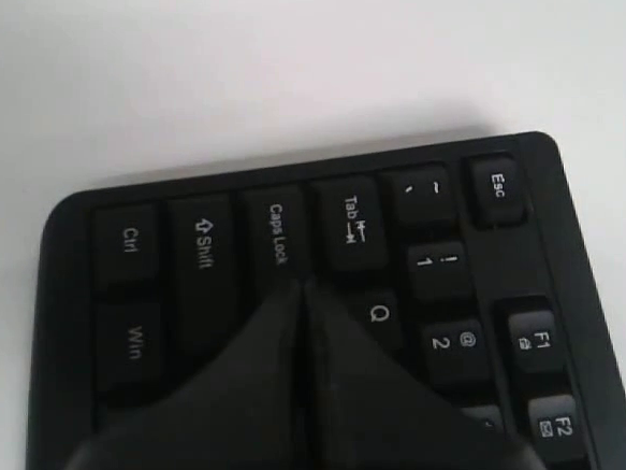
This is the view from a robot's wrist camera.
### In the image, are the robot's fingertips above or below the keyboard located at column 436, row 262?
below

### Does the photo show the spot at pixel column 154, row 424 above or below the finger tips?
below

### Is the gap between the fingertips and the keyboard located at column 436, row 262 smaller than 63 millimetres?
yes

